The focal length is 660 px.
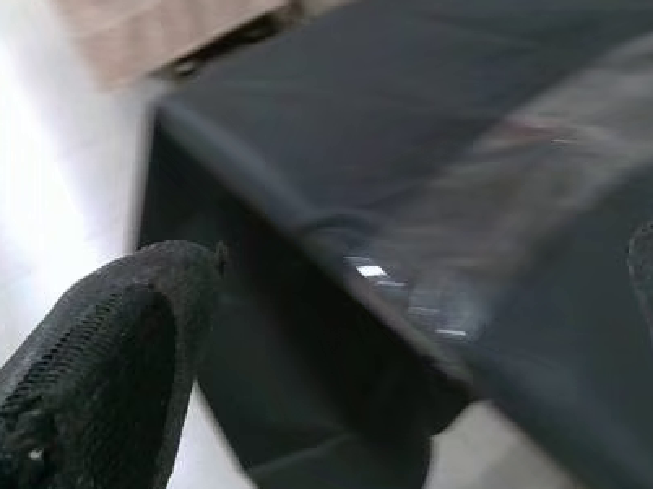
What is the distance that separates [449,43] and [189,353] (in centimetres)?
29.2

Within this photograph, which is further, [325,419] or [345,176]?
[325,419]

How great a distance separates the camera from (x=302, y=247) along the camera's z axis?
0.881 ft

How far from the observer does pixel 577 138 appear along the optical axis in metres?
0.248

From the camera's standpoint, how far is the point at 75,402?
6.8 centimetres

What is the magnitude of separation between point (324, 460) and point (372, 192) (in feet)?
1.362

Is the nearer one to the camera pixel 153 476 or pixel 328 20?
pixel 153 476

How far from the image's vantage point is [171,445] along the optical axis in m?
0.087

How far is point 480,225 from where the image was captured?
23.0 cm

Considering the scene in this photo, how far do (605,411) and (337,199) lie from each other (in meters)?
0.134

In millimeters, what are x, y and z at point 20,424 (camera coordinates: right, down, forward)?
(-28, 16, 64)

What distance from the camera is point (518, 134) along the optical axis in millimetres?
262

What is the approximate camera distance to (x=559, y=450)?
173 mm

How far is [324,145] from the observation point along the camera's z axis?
0.302 meters

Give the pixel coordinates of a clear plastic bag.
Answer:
(564, 164)

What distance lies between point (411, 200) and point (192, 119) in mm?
169

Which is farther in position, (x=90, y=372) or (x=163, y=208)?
(x=163, y=208)

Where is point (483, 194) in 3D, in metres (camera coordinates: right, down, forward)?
(0.058, -0.019, 0.241)
